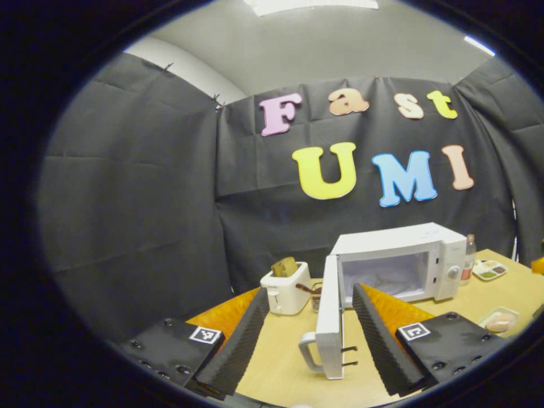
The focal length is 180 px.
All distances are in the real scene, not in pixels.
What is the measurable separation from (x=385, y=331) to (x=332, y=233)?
0.818 metres

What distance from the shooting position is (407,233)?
487 mm

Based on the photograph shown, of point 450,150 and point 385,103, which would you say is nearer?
point 450,150

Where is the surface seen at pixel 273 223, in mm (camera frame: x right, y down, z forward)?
(6, 114, 929)

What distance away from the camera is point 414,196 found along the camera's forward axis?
70.2 centimetres

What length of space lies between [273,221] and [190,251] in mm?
461

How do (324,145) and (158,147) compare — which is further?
(324,145)

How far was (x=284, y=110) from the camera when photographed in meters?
1.042

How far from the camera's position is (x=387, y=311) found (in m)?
0.077

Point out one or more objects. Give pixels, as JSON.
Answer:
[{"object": "door", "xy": [330, 317]}]

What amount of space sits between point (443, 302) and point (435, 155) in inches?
33.72

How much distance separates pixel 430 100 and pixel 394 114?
1.288 ft

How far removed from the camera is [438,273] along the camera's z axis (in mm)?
322

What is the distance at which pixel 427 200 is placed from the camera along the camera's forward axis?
0.671 metres

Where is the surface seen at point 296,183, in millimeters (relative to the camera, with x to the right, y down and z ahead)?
(122, -118, 918)

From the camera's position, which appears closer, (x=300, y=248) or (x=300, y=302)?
(x=300, y=302)

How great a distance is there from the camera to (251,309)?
4.09 inches

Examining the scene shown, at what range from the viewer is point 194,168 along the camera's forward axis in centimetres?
92.3
